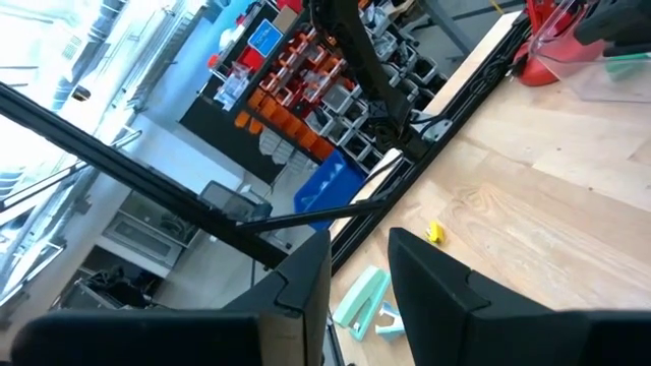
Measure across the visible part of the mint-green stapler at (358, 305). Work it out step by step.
True size ≈ 10.6 cm
Opposite edges: (347, 326), (379, 269)
Size in pixels = sqrt((379 - 347)^2 + (326 - 269)^2) = 65 px
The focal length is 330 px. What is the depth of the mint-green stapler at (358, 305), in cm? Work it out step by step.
Distance from the camera = focal length * true size / size in pixels = 330 * 10.6 / 65 = 53.8 cm
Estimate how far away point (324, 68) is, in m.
2.281
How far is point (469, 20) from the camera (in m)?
2.901
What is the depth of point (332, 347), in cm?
58.6
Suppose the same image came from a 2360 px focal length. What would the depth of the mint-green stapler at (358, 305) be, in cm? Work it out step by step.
Distance from the camera = focal length * true size / size in pixels = 2360 * 10.6 / 65 = 384.9 cm
